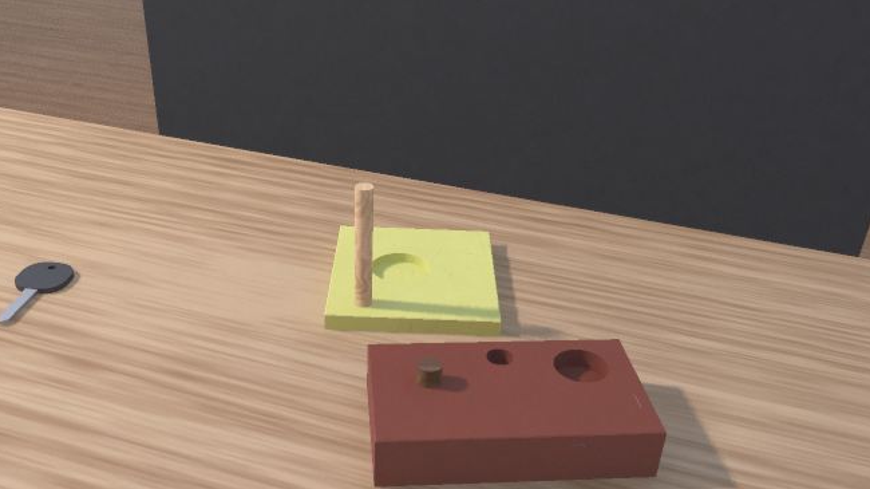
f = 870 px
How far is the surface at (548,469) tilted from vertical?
0°.

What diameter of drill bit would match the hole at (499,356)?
1.2 centimetres.

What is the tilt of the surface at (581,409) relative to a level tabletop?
0°.

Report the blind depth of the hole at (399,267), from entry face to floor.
0.5 centimetres.

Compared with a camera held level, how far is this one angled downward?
28°.

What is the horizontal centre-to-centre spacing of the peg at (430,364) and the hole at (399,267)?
12.0 centimetres.

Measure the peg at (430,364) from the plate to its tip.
0.9 centimetres.

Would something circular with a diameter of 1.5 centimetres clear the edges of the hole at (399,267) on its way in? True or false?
True.

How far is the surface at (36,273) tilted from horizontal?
0°.

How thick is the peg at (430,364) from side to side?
1.0 centimetres.

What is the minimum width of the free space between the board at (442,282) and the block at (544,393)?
3.8 centimetres.

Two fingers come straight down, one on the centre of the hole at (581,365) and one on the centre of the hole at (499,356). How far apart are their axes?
3.5 centimetres.

